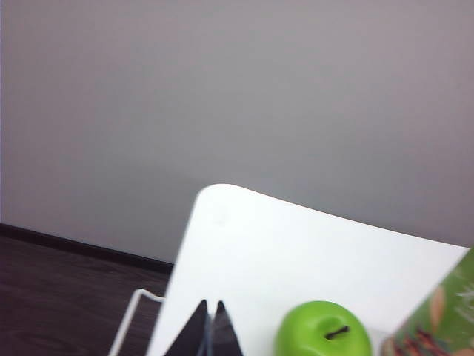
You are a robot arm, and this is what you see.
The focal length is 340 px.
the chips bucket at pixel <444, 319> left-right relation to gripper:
right
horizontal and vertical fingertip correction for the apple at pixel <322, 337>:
0.071 m right and 0.161 m down
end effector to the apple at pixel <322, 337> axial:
0.110 m
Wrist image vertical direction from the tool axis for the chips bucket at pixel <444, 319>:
down
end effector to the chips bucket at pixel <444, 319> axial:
0.115 m
